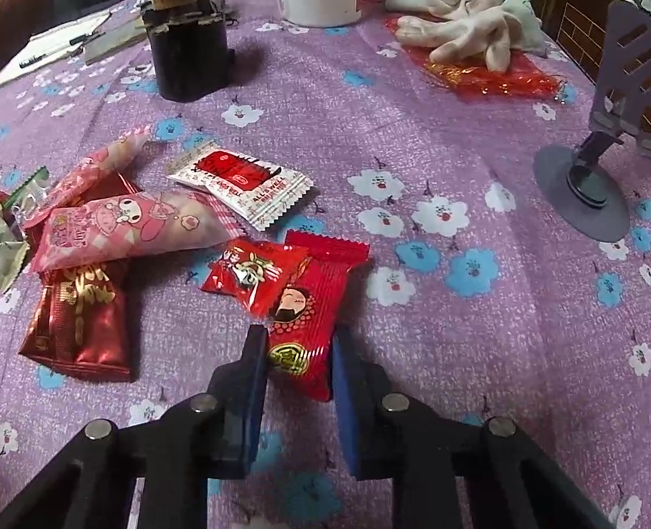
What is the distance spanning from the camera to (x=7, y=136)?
8.64 inches

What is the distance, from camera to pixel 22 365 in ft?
0.395

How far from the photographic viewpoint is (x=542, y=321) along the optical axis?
0.418 ft

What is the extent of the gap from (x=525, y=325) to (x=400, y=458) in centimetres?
9.8

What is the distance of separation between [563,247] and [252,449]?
17.8cm

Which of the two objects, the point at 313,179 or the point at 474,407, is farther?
the point at 313,179

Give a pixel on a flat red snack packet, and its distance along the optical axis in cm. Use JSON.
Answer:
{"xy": [307, 316], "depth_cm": 11.5}

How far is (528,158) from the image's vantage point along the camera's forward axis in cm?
19.2

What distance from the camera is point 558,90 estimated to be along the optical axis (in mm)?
207

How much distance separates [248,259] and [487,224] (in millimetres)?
112

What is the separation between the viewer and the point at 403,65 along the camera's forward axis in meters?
0.237

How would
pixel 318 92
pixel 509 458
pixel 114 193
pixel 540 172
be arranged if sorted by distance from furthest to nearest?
pixel 318 92, pixel 540 172, pixel 114 193, pixel 509 458

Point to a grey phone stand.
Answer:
(603, 144)

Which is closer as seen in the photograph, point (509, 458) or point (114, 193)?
point (509, 458)

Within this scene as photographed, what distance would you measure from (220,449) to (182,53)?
23.5cm

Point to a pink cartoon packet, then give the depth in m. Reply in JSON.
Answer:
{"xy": [130, 228], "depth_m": 0.128}

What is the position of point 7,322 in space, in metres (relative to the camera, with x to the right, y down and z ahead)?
(-0.173, 0.036, 0.131)

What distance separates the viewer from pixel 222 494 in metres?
0.103

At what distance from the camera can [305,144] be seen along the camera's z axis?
0.195 meters

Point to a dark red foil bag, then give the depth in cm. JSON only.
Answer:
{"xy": [78, 322], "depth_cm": 11.6}

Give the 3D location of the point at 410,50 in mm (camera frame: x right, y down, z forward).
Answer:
(79, -186, 261)

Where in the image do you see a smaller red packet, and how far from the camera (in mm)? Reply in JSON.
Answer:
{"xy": [253, 273], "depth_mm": 131}
